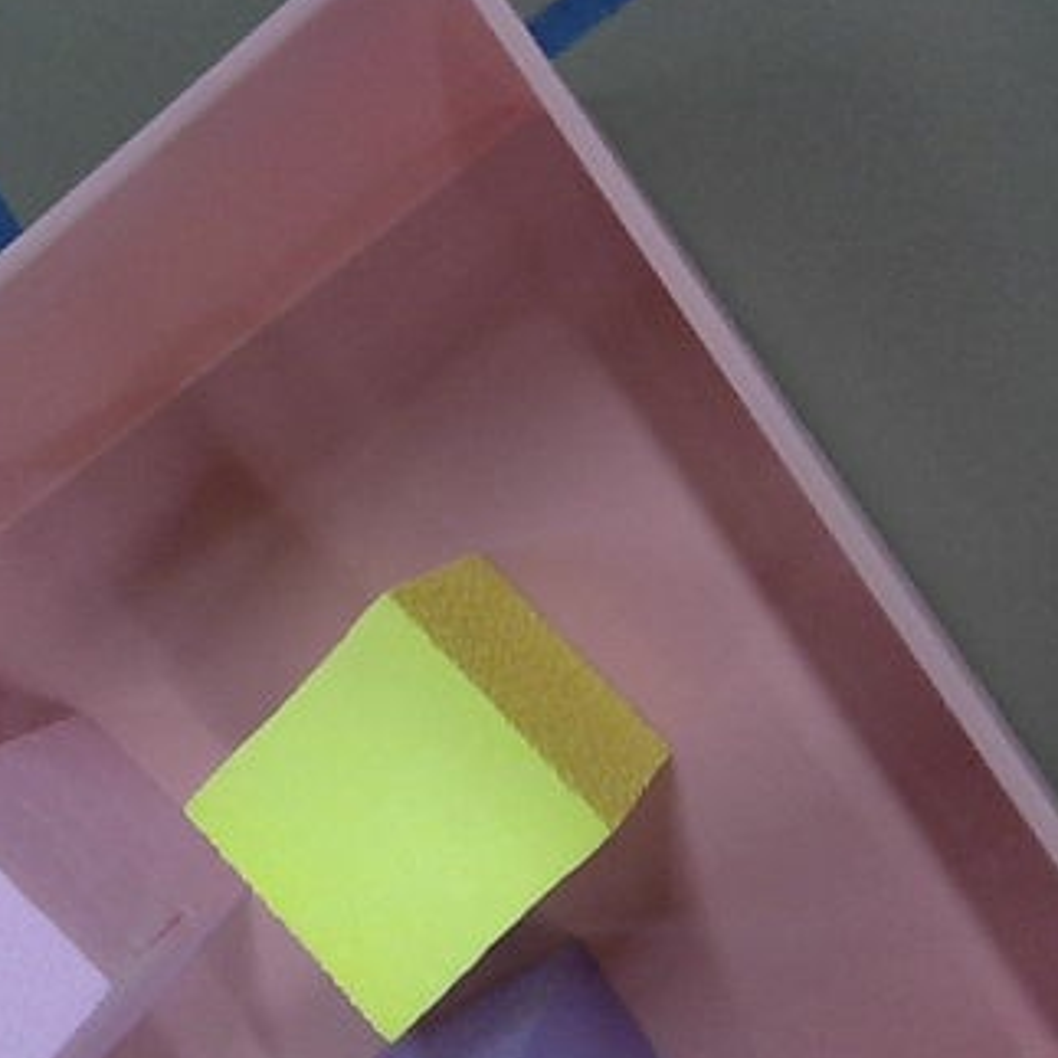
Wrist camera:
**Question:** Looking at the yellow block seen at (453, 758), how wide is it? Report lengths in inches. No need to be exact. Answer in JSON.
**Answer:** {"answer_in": 3}

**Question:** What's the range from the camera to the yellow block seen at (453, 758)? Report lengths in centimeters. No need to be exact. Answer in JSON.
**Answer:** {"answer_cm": 28}

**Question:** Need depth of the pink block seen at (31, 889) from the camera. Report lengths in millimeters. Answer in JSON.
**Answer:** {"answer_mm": 311}

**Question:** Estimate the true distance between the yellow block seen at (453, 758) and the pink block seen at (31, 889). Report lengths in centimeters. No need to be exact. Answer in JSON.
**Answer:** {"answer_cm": 10}

